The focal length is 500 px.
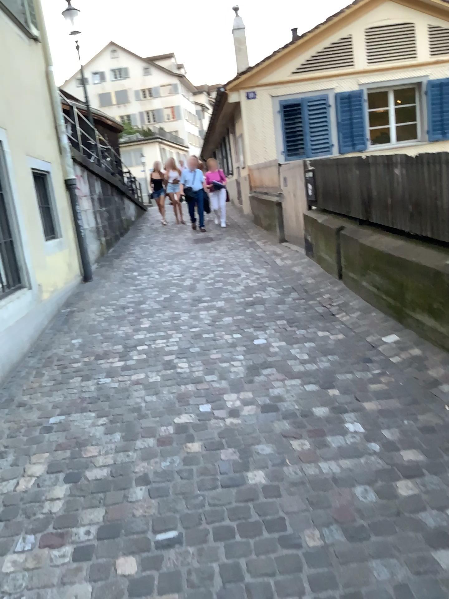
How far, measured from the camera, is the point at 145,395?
3156 millimetres

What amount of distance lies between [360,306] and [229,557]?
2980 millimetres

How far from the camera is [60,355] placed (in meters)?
4.05

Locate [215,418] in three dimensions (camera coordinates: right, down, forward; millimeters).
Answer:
(-46, 699, 2775)

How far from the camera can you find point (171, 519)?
6.55ft

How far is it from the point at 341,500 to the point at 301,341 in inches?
73.7

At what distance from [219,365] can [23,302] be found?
2039 millimetres

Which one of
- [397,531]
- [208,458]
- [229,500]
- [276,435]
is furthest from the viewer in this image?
[276,435]

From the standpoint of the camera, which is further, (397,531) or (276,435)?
(276,435)

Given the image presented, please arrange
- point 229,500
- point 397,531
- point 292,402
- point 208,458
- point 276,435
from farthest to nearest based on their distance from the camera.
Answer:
point 292,402 → point 276,435 → point 208,458 → point 229,500 → point 397,531

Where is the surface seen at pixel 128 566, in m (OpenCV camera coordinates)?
(-0.34, 0.97, 1.77)

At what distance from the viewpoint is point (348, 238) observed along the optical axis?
469cm

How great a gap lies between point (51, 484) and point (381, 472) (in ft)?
4.88

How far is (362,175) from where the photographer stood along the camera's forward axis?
14.6 ft

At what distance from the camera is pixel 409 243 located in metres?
3.74

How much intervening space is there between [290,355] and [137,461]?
4.97 ft

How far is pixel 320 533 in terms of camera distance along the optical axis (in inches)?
73.1

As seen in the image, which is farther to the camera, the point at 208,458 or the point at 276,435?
the point at 276,435

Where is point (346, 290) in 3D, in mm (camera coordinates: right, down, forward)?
(1208, -27, 4918)

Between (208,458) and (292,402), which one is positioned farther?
(292,402)

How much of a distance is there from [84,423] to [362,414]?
1554 mm

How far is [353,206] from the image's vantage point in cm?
484

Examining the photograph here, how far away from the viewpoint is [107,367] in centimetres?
369
